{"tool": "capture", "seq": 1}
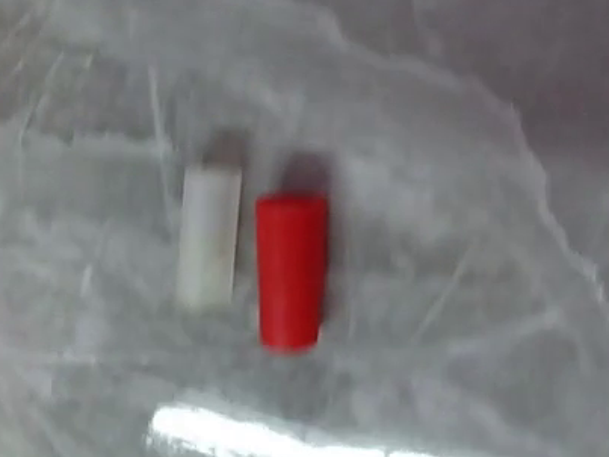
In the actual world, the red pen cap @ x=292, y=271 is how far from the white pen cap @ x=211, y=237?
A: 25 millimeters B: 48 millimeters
A

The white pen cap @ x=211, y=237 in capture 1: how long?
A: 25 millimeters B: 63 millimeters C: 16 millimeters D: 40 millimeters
D

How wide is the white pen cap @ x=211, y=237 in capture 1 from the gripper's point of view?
16 millimeters

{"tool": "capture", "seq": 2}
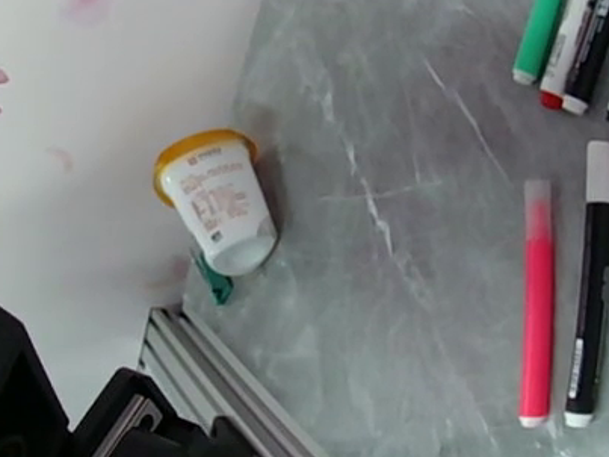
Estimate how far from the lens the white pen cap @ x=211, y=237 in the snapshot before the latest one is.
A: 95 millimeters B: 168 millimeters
B

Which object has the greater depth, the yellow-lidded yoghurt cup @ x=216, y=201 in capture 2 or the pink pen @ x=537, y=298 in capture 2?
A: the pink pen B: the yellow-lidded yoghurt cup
B

